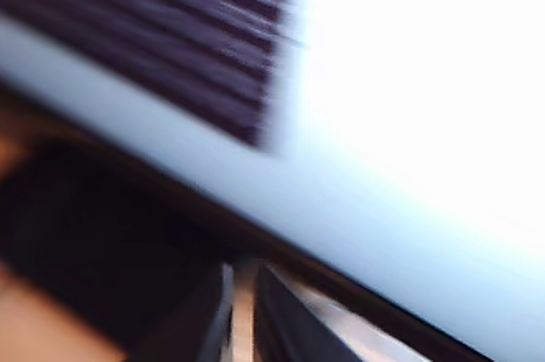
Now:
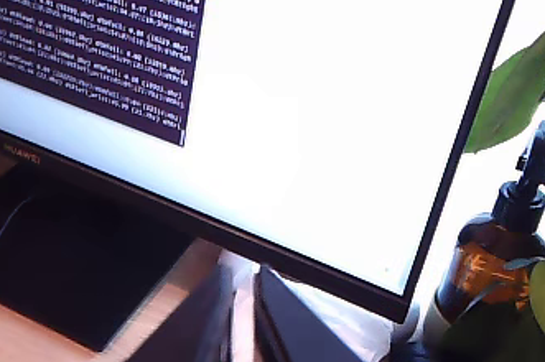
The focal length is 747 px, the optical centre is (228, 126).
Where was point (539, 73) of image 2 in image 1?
out of view
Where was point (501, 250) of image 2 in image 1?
out of view
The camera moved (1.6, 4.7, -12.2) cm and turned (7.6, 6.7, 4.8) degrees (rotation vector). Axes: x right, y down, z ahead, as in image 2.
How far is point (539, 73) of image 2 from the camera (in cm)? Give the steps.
Same point in image 1: out of view, so can't triangulate
Depth: about 36.6 cm
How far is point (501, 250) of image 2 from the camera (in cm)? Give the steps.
Same point in image 1: out of view, so can't triangulate
Depth: about 49.9 cm
